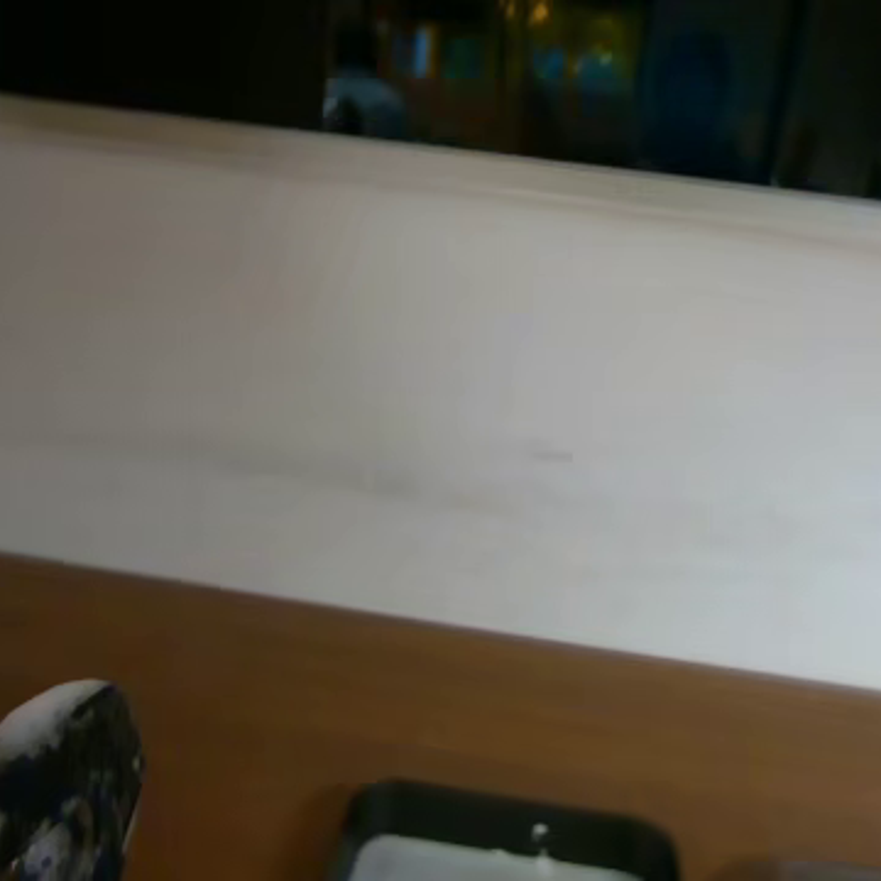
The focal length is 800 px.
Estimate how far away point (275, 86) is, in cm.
62.6
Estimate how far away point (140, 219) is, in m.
0.600
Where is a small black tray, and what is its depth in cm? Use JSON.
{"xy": [405, 808], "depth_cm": 46.3}
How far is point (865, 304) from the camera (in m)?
0.568
